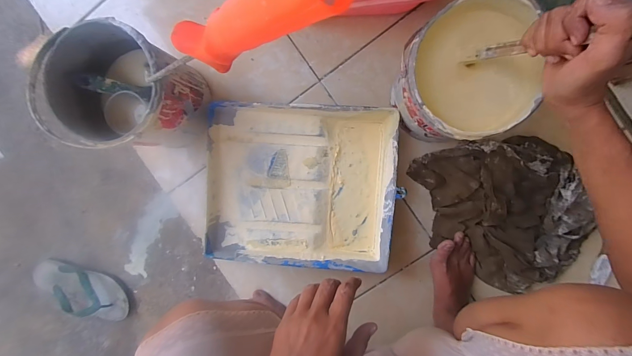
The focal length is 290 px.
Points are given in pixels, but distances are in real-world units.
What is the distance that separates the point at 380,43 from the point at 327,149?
22.3cm

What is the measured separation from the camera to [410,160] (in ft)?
1.85

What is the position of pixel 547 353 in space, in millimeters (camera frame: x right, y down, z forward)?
(159, 121, 201)

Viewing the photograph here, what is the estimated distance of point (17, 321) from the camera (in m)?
0.72

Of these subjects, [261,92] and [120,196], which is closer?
[261,92]

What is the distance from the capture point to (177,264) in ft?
2.27

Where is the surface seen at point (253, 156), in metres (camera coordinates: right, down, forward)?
(-0.117, -0.040, 0.547)

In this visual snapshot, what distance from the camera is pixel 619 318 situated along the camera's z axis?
189 millimetres

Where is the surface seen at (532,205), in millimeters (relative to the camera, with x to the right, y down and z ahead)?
(388, 50, 523)

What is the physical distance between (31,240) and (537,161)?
1132mm

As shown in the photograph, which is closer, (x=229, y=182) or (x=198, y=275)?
(x=229, y=182)

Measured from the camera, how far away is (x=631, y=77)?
479 mm

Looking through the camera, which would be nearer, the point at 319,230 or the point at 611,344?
the point at 611,344

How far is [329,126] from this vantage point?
0.56 metres

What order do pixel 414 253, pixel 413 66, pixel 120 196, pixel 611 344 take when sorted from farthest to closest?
pixel 120 196
pixel 414 253
pixel 413 66
pixel 611 344

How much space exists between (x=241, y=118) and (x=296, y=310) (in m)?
0.38

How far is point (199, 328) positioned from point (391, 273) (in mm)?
419

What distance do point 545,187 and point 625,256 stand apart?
0.25 m

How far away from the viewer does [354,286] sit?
300 mm

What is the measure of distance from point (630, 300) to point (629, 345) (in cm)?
4.2

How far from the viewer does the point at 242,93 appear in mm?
599

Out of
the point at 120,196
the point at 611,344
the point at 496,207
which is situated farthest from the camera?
the point at 120,196

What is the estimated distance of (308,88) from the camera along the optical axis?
0.58 meters
